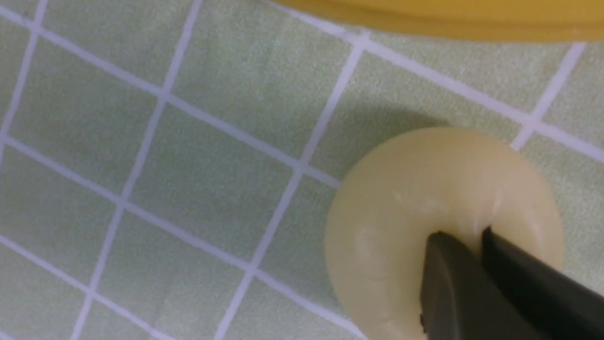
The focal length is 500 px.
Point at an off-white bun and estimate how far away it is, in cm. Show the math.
Location: (442, 180)
Edge pixels: (331, 278), (538, 172)
Size in the image = sqrt((538 - 331)^2 + (278 - 172)^2) = 233 px
Real size: about 5.4 cm
Distance = focal length * real size / size in the image = 500 * 5.4 / 233 = 11.6 cm
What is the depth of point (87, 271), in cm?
17.7
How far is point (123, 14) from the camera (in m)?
0.151
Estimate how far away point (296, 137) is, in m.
0.145
